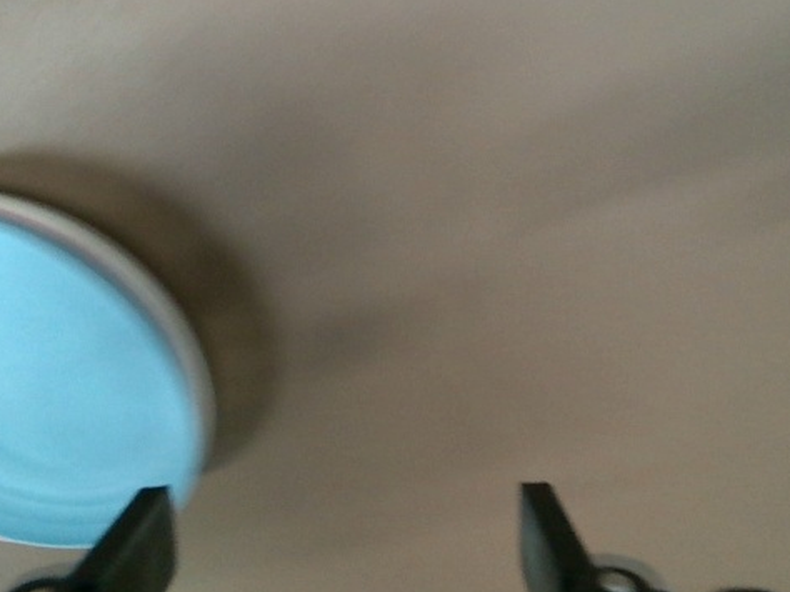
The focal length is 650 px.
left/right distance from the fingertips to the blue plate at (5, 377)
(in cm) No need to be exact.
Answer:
left: 17 cm
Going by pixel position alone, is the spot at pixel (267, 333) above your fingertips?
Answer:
yes
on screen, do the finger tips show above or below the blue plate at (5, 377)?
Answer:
below
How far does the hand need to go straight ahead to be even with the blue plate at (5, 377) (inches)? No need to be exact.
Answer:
5 in
